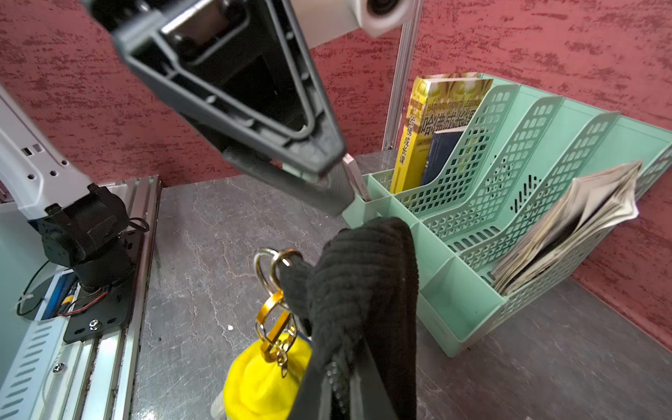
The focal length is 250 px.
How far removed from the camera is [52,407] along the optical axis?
29.5 centimetres

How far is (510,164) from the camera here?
0.47 metres

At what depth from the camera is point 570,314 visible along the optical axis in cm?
42.4

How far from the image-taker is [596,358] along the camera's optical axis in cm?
37.3

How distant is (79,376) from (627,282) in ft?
2.71

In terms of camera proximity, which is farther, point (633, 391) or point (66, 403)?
point (633, 391)

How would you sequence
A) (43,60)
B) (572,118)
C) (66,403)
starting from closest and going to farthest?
(66,403), (572,118), (43,60)

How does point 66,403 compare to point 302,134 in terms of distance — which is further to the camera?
point 66,403

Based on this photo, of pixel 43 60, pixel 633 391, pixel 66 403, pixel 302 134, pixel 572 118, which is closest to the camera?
pixel 302 134

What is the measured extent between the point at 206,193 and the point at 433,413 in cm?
59.0

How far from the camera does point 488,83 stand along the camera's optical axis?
0.49m

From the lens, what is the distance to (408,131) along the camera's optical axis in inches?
19.72

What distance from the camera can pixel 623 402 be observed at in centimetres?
33.3

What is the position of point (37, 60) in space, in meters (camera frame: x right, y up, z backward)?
(-0.554, 0.258, -0.462)

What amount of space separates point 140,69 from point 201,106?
2.3 cm

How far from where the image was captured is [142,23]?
8.7 centimetres

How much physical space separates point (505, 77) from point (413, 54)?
11.95 inches

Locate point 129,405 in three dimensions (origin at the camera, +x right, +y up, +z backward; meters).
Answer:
(-0.240, -0.212, -0.304)

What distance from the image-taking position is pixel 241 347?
0.36 metres

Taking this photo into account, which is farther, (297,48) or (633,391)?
(633,391)

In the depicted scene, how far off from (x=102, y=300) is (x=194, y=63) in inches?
17.72

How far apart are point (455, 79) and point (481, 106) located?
0.07m

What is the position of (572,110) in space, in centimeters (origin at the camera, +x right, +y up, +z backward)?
(40.1, 15.7, -42.2)
